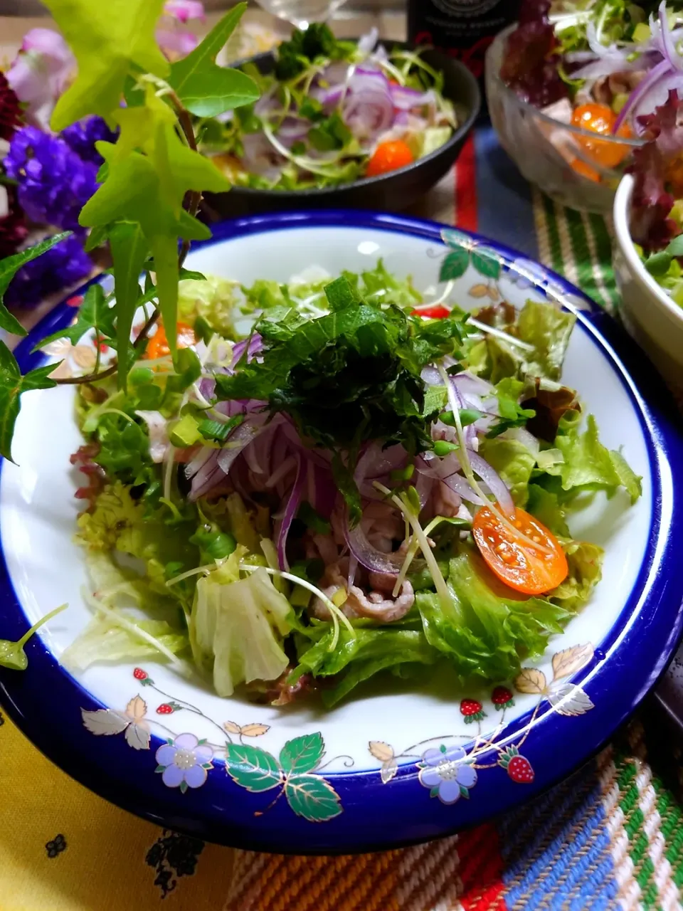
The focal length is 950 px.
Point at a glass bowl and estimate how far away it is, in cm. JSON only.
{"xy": [553, 145], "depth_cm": 45.1}
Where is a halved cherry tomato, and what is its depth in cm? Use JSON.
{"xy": [519, 552], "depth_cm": 33.1}
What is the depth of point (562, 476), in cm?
34.7
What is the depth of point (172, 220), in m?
0.240
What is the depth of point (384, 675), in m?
0.322
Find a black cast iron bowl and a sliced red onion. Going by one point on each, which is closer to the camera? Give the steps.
Black cast iron bowl: pixel (367, 188), depth: about 44.1 cm
Sliced red onion: pixel (290, 514), depth: about 33.0 cm
Comparison: 33.0 < 44.1
Closer: sliced red onion
